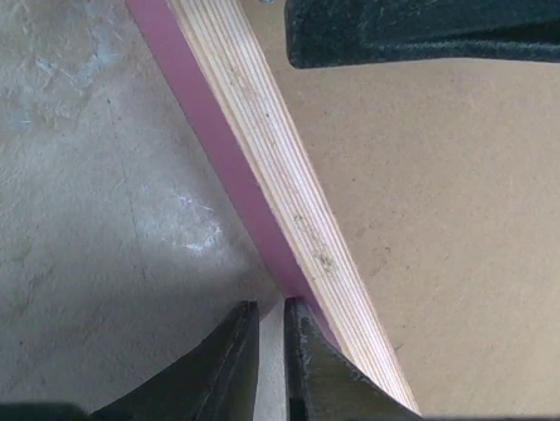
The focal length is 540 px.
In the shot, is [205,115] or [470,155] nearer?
[205,115]

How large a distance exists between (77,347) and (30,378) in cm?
1.1

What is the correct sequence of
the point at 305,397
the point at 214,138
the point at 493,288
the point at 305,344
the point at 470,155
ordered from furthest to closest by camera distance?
the point at 493,288, the point at 470,155, the point at 214,138, the point at 305,344, the point at 305,397

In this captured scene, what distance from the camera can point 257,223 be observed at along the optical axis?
0.14m

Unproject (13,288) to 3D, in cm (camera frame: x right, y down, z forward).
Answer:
(-5.7, 1.7, 11.7)

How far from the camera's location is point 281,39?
0.451 ft

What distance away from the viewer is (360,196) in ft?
0.53

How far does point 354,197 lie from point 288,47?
8.2 centimetres

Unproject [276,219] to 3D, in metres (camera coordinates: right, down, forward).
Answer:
(-0.001, 0.002, 0.129)

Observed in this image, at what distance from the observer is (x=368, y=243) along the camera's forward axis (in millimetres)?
168

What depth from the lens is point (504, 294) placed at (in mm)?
215

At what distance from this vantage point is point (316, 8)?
0.259 ft

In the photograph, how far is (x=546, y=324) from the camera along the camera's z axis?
0.779 feet

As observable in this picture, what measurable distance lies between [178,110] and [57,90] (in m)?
0.03

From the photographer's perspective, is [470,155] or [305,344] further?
[470,155]

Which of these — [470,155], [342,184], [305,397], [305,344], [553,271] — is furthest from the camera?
[553,271]

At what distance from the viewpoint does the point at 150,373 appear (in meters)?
0.14

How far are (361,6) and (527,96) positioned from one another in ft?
0.48

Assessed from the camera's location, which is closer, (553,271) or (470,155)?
(470,155)

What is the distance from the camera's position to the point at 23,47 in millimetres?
110

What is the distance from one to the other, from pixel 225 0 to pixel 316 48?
3.7cm

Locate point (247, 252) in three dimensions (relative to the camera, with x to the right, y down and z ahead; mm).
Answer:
(-9, 11, 148)

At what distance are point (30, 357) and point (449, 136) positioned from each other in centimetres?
13.9
